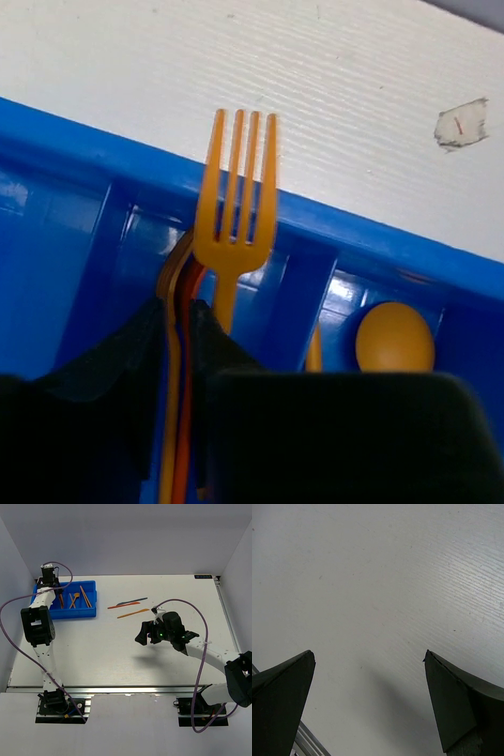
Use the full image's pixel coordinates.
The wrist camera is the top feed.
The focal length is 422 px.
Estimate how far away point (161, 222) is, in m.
0.200
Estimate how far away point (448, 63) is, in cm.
20.8
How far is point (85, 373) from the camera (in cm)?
8.2
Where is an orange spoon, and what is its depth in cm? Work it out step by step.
Location: (396, 337)
Endpoints: (355, 337), (431, 337)
Size in pixels = 431 − 355 = 76 px
Actual size ≈ 3.6 cm
Depth = focal length × actual size / size in pixels = 422 × 3.6 / 76 = 20.0 cm
